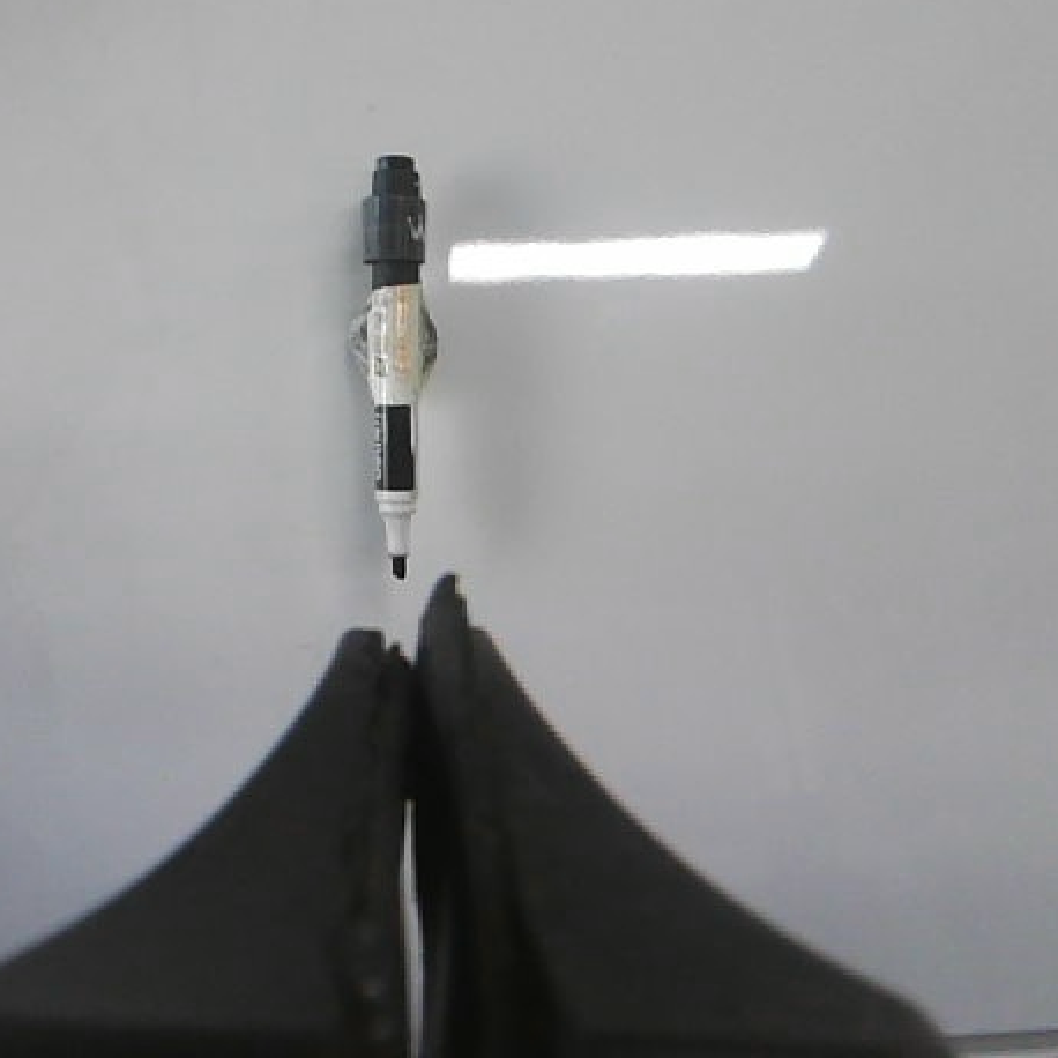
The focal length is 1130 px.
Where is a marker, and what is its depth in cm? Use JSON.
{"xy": [396, 340], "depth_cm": 36.6}
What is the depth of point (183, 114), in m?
0.383
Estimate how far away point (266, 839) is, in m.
0.075
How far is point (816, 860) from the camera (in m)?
0.413
